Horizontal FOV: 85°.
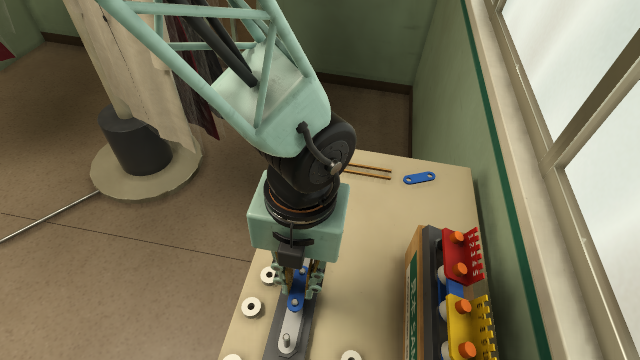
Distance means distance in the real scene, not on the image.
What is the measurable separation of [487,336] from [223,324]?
122.3cm

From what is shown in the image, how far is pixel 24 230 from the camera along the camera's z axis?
1673mm

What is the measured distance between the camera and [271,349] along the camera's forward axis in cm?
58.9

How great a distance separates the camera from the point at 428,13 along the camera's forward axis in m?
2.183

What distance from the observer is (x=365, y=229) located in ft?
2.544

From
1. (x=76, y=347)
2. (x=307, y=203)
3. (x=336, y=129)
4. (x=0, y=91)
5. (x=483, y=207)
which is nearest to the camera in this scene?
(x=336, y=129)

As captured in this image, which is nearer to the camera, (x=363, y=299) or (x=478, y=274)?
(x=478, y=274)

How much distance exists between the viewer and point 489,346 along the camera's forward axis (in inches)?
18.07

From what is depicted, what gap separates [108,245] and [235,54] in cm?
173.7

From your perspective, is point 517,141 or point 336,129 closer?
point 336,129

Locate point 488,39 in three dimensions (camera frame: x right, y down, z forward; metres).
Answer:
(0.528, -0.440, 1.088)

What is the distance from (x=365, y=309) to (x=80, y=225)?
166.3cm

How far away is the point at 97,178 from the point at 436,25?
207.4 cm

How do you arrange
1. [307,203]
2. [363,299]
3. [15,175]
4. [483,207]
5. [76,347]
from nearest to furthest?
[307,203] < [363,299] < [483,207] < [76,347] < [15,175]

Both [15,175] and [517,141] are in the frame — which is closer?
[517,141]

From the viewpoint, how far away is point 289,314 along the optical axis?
24.60 inches

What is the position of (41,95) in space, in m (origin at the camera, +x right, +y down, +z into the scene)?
(-1.917, -0.582, 2.392)

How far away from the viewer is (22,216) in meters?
1.741

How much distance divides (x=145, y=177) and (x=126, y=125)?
32.4 cm

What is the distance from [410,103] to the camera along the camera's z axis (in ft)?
8.095

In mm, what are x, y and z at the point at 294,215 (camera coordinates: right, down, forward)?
(-29, 40, 391)

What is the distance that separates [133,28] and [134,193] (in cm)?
188.8

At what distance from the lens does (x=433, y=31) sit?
6.787ft
